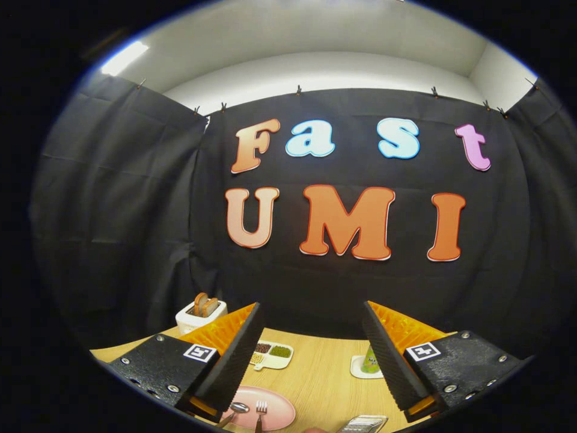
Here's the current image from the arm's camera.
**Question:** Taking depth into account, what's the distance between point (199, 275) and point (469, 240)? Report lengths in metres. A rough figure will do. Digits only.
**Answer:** 1.28

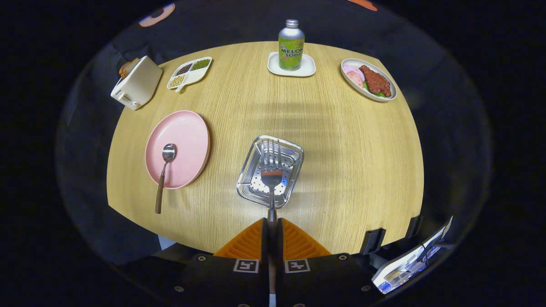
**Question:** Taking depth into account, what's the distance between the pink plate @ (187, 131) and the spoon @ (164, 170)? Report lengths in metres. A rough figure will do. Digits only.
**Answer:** 0.12

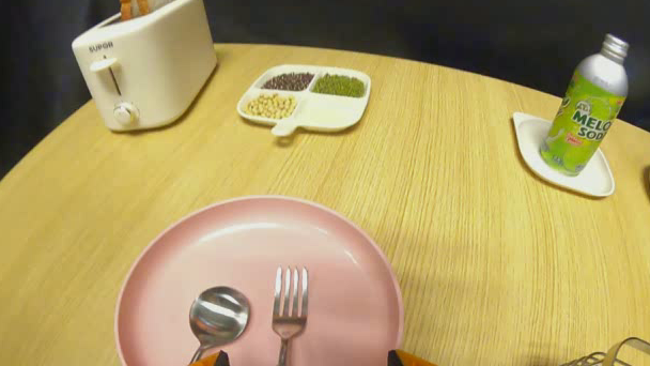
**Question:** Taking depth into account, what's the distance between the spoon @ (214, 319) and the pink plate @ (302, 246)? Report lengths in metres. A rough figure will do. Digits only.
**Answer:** 0.10

